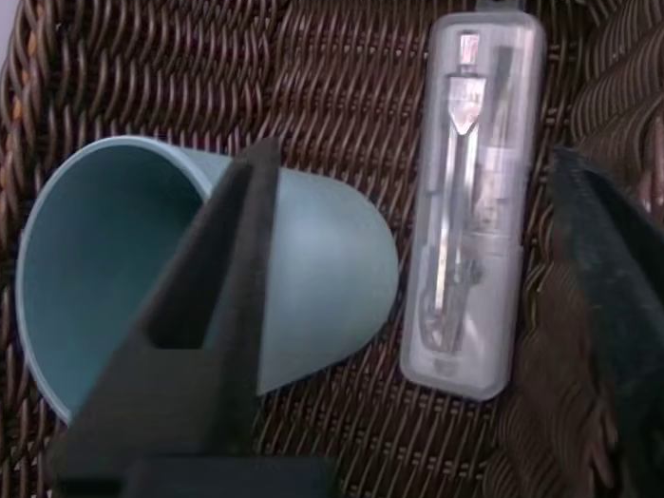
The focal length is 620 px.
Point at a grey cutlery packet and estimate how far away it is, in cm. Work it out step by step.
Location: (475, 213)
Edges: (417, 177), (527, 188)
Apparent size = √((527 - 417)² + (188 - 177)²) = 111 px
Real size ≈ 3.9 cm
Depth = focal length × real size / apparent size = 620 × 3.9 / 111 = 21.8 cm
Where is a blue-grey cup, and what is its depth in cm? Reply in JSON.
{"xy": [325, 271], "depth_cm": 17.4}
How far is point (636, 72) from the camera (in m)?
0.15
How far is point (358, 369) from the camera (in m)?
0.24
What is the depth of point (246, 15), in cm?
25.1
